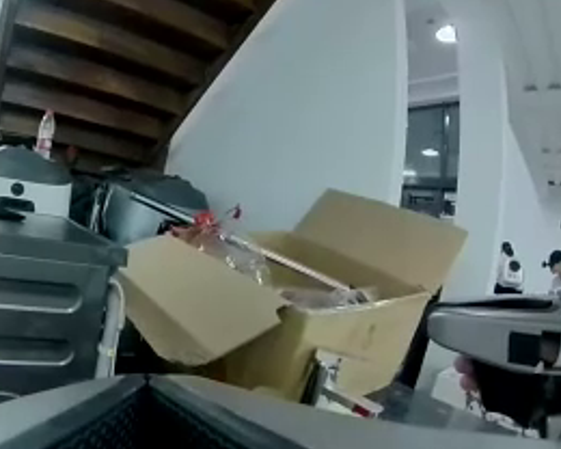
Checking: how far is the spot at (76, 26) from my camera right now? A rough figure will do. approximately 1.3 metres
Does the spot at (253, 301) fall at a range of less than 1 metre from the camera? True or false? true
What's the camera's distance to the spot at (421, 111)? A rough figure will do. approximately 7.5 metres
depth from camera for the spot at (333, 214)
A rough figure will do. approximately 1.3 metres
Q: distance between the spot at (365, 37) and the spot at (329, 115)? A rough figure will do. approximately 0.4 metres
